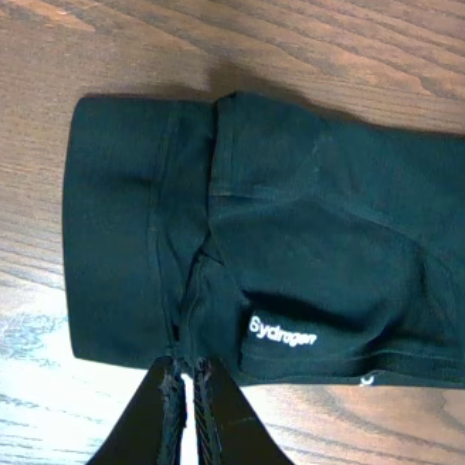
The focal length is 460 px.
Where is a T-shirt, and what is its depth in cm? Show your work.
Position in the image: (319, 250)
Edges: (341, 383), (374, 127)
Span in the image = √((374 − 341)² + (383 − 127)²) = 258 px
True span ≈ 18.3 cm
Distance from the camera = focal length × true span ÷ span in the image = 460 × 18.3 ÷ 258 = 32.6 cm
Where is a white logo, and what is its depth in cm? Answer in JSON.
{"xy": [265, 331], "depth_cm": 30.7}
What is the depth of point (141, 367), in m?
0.313
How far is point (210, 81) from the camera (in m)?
0.324
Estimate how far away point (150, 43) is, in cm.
32.0
